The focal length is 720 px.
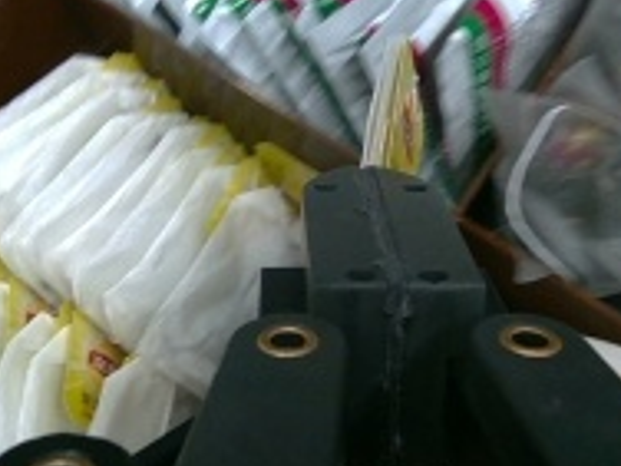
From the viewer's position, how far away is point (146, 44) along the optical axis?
7.55 inches

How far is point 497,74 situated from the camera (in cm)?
17.7

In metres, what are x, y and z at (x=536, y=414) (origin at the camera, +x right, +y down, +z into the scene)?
(0.021, 0.017, 0.067)

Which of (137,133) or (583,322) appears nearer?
(583,322)

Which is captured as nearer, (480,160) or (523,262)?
(523,262)

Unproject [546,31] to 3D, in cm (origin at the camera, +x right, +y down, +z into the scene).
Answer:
(6.1, -5.2, 18.6)

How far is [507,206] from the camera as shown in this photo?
6.08 inches

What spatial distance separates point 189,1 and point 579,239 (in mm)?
113

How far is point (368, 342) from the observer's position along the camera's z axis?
0.090 metres

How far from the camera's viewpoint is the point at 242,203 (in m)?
0.188

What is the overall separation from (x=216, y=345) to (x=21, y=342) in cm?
4.6

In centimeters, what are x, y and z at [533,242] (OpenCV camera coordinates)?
(4.8, 0.2, 15.5)

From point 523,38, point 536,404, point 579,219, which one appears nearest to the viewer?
point 536,404

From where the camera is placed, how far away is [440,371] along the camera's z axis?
90mm

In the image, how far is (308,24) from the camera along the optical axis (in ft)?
0.569

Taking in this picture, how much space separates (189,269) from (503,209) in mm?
76

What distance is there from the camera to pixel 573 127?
0.510 feet

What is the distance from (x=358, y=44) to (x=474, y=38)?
0.028 metres

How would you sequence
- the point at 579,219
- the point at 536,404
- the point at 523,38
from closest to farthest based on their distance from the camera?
the point at 536,404
the point at 579,219
the point at 523,38

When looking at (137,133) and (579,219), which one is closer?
(579,219)

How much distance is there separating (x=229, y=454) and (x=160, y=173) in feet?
0.431

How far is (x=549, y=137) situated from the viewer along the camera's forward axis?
155 mm

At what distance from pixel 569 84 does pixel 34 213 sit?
13.4 cm
